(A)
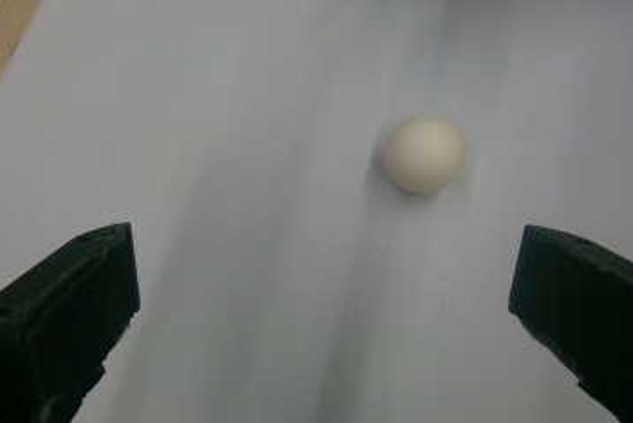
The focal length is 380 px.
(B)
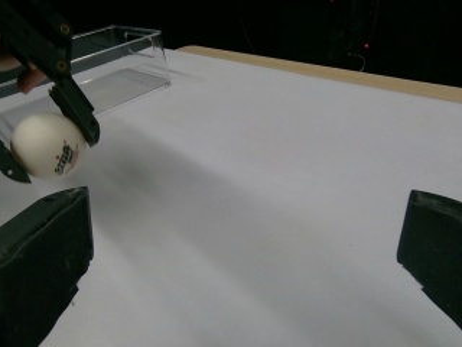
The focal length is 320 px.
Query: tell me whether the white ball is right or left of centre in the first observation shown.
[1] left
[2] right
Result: 2
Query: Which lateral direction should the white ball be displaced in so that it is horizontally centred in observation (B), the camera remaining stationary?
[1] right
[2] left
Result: 1
